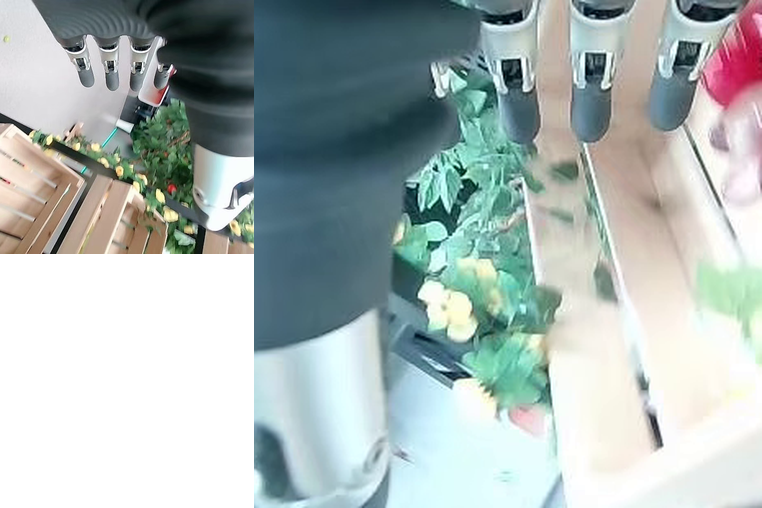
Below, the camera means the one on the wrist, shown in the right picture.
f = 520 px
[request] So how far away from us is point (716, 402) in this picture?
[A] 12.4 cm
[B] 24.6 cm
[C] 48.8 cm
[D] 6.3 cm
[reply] B
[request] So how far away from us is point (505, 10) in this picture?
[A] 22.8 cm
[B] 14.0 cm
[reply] B
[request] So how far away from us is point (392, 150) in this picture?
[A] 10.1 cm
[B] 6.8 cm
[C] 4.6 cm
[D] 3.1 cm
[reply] B
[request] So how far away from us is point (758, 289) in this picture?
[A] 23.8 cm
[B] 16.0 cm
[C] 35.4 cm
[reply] A
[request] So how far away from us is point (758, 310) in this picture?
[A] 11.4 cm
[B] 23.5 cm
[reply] B
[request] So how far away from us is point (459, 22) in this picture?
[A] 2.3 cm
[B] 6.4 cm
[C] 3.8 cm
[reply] B
